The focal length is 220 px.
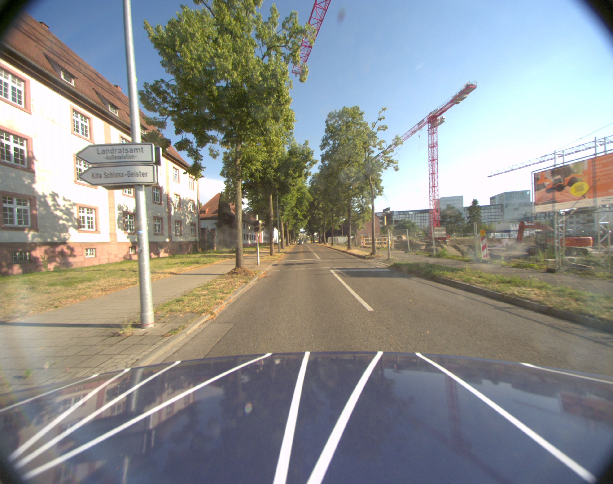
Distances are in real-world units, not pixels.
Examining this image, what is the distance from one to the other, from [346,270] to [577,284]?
25.3ft

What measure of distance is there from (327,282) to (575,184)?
1111 cm

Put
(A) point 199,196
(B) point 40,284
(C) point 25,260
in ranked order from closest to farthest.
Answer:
(B) point 40,284, (C) point 25,260, (A) point 199,196

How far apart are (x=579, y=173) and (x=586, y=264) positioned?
12.3ft

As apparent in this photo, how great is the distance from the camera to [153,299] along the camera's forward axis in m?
6.44

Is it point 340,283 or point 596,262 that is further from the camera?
point 596,262

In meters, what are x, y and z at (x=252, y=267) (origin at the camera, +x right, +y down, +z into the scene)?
(-3.49, 1.44, 13.69)

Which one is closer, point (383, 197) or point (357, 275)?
point (357, 275)

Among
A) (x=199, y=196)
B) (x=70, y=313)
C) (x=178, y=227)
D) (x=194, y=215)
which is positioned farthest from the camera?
(x=199, y=196)

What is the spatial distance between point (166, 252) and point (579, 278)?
2980cm

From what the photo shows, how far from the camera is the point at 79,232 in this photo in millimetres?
14607

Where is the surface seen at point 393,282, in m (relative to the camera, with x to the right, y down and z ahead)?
(3.34, 1.46, 8.38)

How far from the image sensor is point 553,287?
5.90 meters

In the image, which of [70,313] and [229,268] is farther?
[229,268]

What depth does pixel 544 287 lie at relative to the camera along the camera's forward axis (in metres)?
5.84

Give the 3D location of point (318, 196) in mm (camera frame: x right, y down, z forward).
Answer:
(1775, -8214, 36810)

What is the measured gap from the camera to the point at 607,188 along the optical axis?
8.07 m

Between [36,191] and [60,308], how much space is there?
12.2 meters

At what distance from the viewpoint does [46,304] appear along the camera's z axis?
6.05 meters

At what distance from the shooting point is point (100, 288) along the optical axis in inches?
308

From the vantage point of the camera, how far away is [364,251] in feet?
74.5

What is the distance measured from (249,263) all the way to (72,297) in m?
9.59

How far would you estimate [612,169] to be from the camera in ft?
26.0
